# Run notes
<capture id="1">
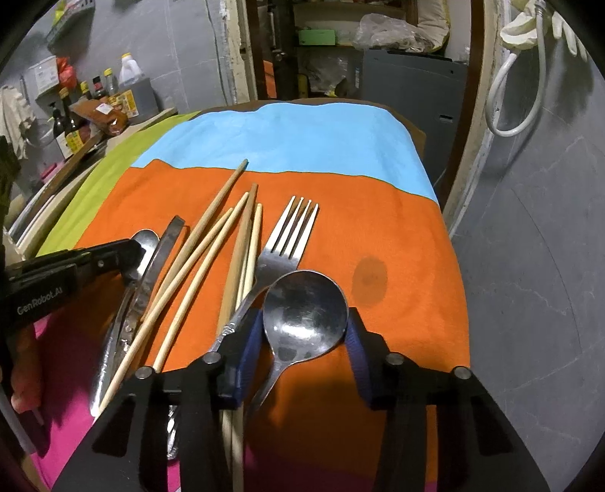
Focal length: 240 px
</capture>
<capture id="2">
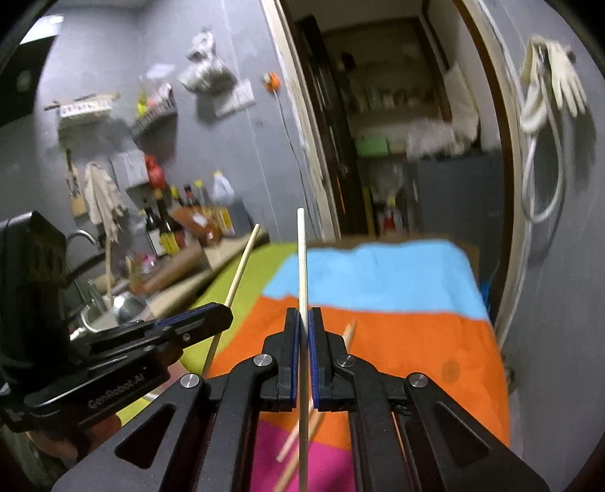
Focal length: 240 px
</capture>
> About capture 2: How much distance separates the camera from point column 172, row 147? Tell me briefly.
Estimated at 0.869 metres.
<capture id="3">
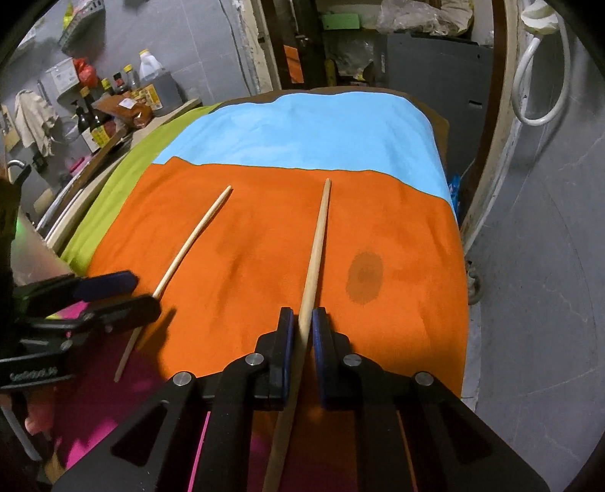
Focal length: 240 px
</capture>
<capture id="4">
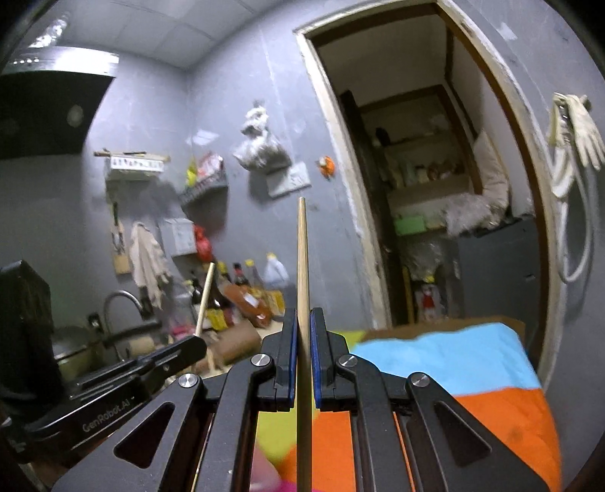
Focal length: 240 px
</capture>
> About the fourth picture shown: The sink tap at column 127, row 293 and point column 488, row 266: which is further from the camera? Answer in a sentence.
Point column 488, row 266 is further.
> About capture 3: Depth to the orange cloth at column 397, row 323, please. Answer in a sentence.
It's roughly 0.111 metres from the lens.
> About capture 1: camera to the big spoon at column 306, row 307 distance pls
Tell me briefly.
0.109 metres, roughly.
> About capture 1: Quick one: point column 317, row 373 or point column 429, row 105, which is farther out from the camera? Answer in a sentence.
That would be point column 429, row 105.
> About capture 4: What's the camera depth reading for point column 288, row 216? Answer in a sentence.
It's roughly 0.863 metres from the lens.
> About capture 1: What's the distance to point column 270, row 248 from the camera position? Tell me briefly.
Close to 0.147 metres.
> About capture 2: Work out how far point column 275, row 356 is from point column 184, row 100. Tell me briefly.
Best guess: 1.056 metres.
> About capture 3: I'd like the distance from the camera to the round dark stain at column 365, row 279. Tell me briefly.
Somewhere near 0.130 metres.
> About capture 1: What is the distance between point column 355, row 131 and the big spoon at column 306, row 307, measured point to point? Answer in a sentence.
They're about 0.205 metres apart.
